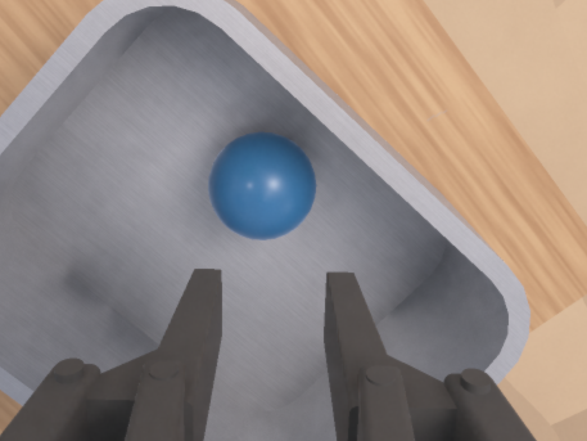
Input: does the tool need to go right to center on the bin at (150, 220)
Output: no
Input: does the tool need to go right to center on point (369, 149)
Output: yes
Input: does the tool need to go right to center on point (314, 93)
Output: yes
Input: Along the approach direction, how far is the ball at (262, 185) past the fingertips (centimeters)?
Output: around 6.3cm
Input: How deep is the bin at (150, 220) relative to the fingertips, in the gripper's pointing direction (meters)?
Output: around 0.100m
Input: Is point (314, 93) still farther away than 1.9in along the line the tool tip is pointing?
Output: no
